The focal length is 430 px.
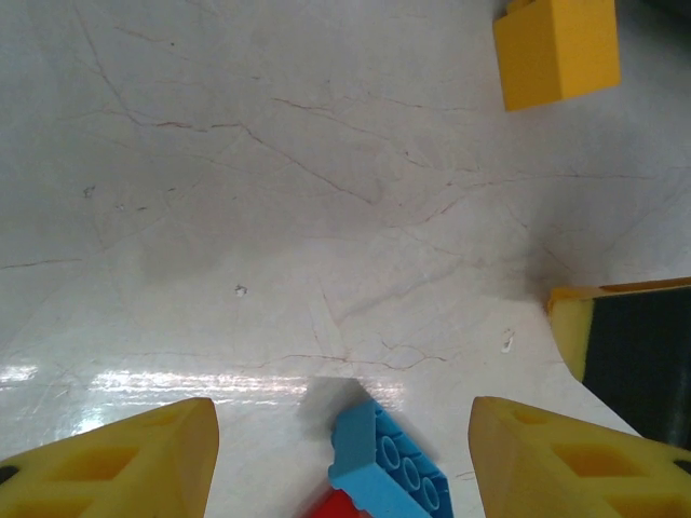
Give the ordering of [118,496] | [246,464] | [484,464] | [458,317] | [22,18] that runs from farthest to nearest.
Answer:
1. [458,317]
2. [246,464]
3. [22,18]
4. [484,464]
5. [118,496]

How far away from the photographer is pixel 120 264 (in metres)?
0.145

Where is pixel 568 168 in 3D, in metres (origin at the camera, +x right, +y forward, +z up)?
(0.114, 0.210, 0.046)

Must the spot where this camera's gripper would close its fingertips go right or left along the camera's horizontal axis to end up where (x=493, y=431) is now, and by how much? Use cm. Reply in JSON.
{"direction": "right", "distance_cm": 2.9}

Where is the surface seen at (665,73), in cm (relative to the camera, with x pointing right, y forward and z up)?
(17.3, 22.3, 9.9)

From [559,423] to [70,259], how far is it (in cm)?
14.6

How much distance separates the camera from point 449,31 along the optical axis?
0.175m

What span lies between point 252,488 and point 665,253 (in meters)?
0.259

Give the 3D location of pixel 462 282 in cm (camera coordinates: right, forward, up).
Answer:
(5.7, 19.7, -1.0)

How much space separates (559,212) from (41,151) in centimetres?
22.0

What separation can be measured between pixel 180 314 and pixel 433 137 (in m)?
0.124

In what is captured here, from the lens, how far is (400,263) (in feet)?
0.603

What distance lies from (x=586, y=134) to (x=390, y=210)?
4.54 inches

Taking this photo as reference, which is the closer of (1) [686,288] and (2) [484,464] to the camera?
(2) [484,464]

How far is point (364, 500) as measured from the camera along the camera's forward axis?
6.38 inches

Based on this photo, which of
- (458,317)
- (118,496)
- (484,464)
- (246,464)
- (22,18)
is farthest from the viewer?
(458,317)

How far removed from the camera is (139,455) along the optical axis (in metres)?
0.066

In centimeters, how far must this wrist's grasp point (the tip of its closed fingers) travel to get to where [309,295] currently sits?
8.2

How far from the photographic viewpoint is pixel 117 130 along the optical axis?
138mm

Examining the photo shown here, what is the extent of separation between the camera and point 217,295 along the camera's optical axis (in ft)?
0.519

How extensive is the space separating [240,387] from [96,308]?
0.060 meters

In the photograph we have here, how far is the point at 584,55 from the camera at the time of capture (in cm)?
16.2

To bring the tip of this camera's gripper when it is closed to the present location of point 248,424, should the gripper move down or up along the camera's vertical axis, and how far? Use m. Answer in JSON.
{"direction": "down", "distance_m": 0.031}

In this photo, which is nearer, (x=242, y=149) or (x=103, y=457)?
(x=103, y=457)

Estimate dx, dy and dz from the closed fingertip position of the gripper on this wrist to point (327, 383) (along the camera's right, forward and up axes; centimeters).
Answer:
(-0.6, 8.8, -1.7)

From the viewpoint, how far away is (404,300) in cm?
18.8

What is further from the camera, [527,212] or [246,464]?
[527,212]
